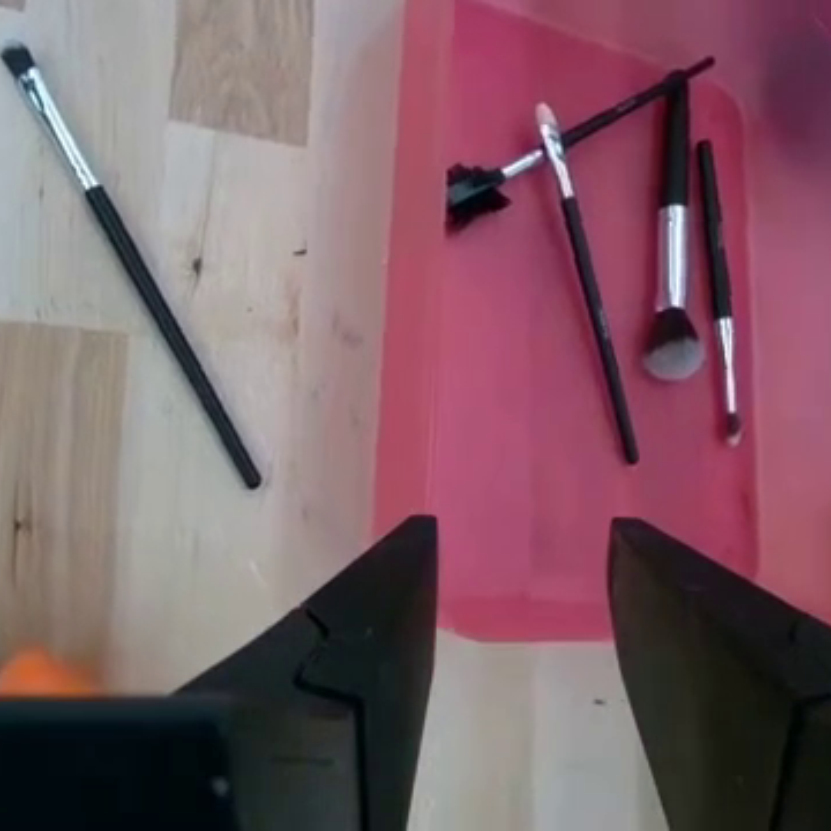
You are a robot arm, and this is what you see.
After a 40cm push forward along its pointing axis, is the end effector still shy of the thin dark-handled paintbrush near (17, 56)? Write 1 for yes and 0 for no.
0
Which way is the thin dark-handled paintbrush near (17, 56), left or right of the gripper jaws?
left
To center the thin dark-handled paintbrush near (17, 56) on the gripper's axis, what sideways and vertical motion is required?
14.4cm to the left and 7.9cm up
